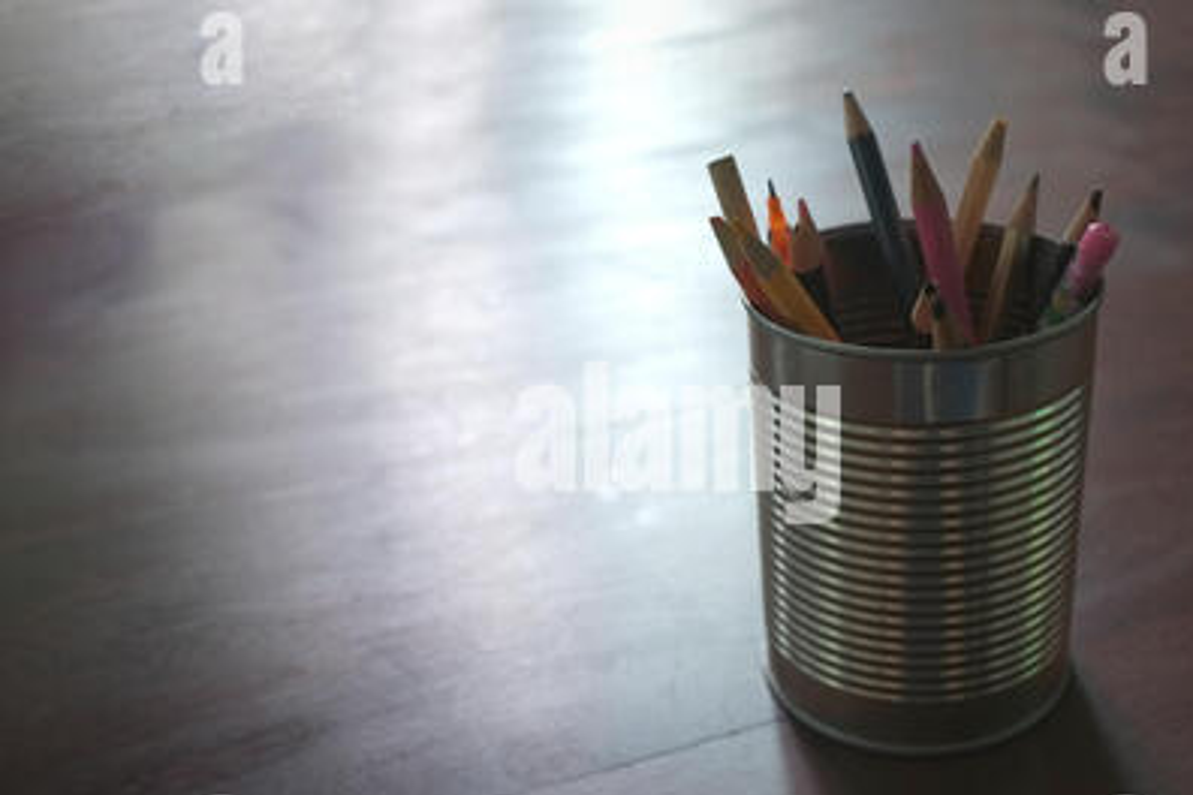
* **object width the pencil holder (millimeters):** 68
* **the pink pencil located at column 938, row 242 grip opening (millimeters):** 7
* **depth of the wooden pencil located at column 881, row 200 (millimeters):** 583
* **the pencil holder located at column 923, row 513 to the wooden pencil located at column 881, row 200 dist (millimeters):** 68
